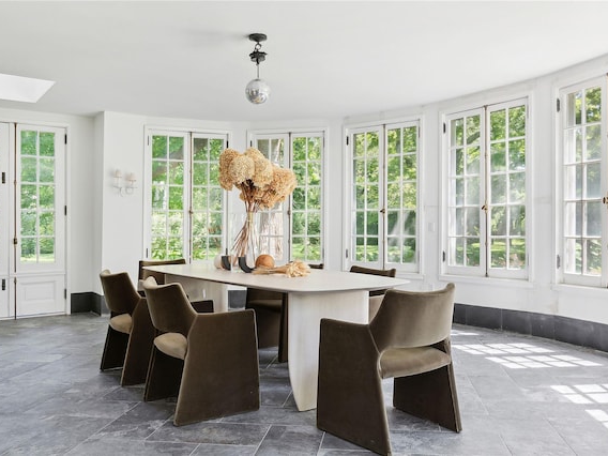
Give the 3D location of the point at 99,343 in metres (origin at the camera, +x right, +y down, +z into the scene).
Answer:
(-2.02, 1.13, 4.86)

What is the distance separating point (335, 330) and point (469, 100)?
4.01 m

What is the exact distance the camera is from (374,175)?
652 centimetres

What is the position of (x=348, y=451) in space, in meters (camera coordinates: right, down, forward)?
(0.22, 1.11, 2.45)

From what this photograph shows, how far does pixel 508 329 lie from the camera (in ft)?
17.2

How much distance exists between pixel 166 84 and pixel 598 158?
14.1ft

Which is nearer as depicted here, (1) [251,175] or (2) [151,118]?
(1) [251,175]

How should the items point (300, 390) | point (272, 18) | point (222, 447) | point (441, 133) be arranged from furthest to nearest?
point (441, 133)
point (272, 18)
point (300, 390)
point (222, 447)

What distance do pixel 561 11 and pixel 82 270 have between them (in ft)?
20.4

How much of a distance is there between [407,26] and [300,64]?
3.94 feet

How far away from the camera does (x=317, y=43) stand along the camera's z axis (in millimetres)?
3977

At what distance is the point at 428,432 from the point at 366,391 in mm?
524

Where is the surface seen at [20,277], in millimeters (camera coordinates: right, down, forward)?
(-3618, 636, 6322)

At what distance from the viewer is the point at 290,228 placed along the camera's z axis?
6.97 metres

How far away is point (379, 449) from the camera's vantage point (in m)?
2.39

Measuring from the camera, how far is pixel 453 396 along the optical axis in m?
2.68

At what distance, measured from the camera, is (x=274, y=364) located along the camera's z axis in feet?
13.5

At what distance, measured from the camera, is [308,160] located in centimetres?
691

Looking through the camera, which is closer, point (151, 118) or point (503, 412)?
point (503, 412)

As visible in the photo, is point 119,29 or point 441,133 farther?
point 441,133

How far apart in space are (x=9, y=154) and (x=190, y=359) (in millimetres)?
4946

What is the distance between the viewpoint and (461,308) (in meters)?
5.69

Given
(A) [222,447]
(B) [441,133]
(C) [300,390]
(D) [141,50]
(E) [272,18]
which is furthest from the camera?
(B) [441,133]
